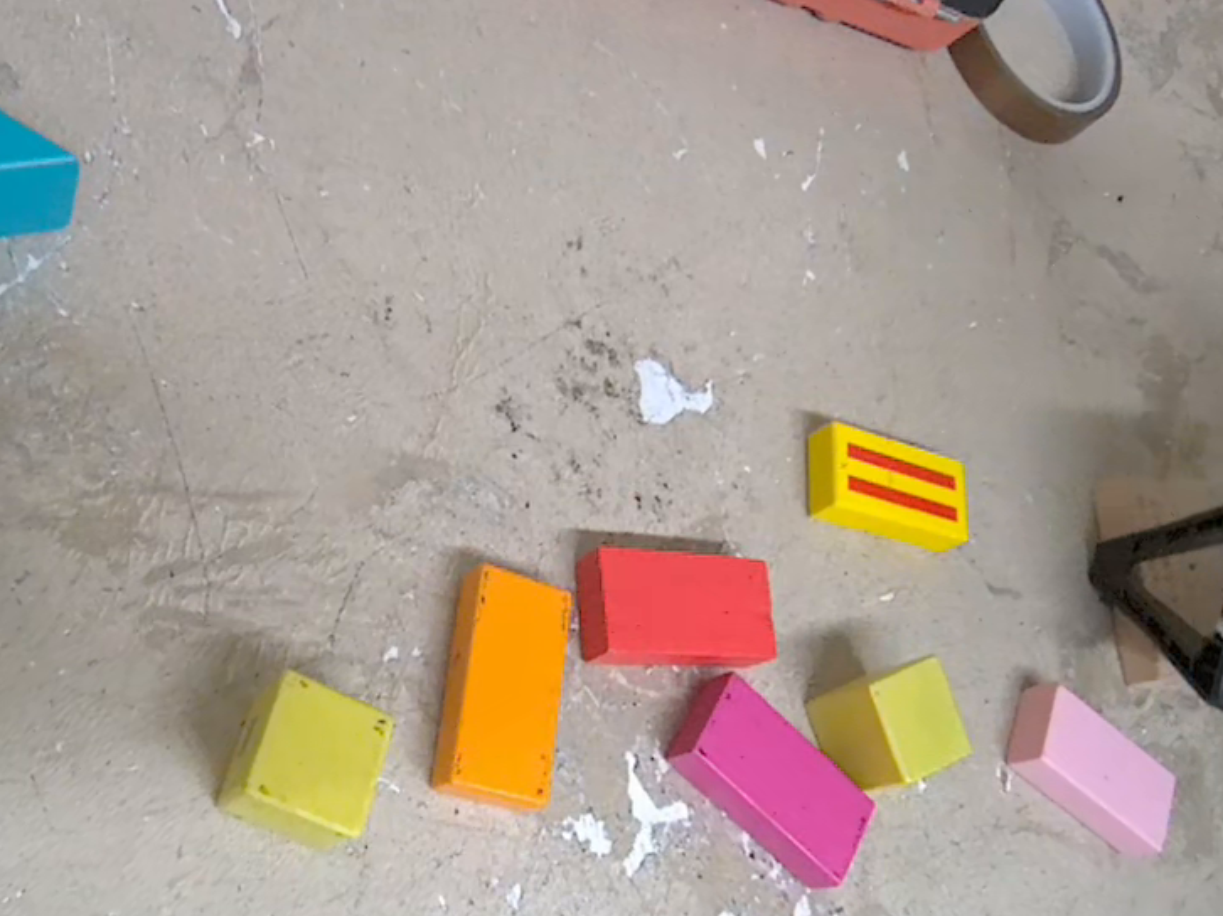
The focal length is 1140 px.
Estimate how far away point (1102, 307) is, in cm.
47.6
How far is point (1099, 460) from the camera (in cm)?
45.2
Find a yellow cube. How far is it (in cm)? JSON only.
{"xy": [317, 741], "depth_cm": 26.2}
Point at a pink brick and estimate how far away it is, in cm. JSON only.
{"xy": [743, 756], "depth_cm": 32.9}
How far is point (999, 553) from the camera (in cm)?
41.5
